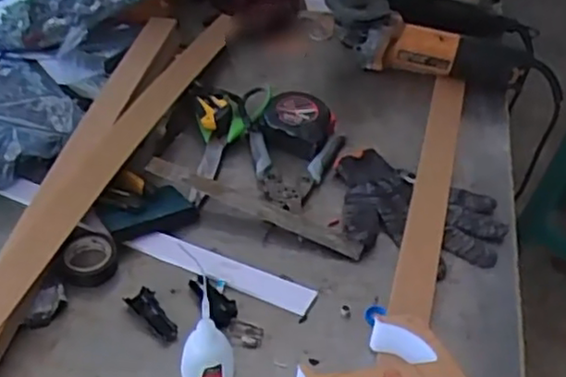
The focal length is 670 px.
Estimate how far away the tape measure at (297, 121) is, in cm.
81.8
